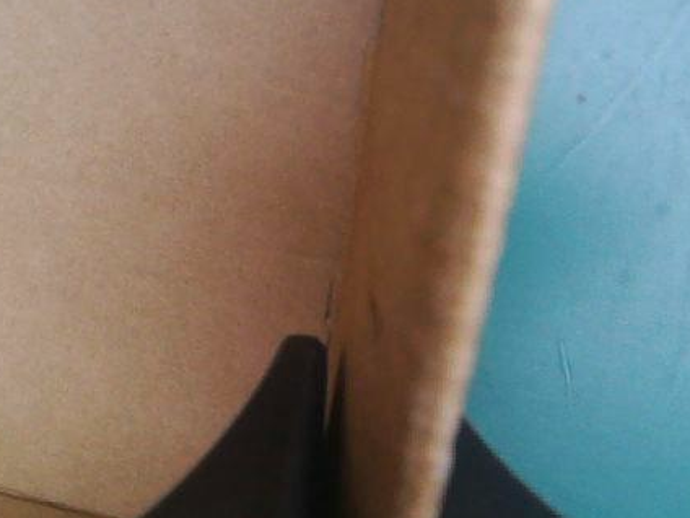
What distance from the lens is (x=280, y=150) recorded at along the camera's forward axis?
155 millimetres

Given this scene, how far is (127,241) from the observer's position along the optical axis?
163 mm

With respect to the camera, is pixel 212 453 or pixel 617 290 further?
pixel 617 290

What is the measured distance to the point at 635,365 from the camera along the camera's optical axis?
167 millimetres

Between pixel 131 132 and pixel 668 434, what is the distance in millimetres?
125

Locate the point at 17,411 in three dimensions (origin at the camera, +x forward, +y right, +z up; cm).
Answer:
(17.5, -6.9, -3.2)

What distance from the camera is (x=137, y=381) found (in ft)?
0.562

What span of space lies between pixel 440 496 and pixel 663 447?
109mm

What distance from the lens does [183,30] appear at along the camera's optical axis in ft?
0.490

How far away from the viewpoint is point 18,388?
17.3cm

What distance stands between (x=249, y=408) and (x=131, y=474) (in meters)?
0.092

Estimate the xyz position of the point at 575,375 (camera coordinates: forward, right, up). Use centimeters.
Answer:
(16.9, 4.7, -2.4)

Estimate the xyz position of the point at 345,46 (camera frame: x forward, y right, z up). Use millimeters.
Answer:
(148, 0, 40)

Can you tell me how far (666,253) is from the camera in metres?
0.160

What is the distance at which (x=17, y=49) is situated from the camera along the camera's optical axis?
0.153m

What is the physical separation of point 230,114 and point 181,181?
0.055ft

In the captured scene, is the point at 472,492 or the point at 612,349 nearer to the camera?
the point at 472,492

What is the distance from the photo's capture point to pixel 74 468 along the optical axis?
0.582 ft

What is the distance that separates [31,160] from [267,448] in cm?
9.8
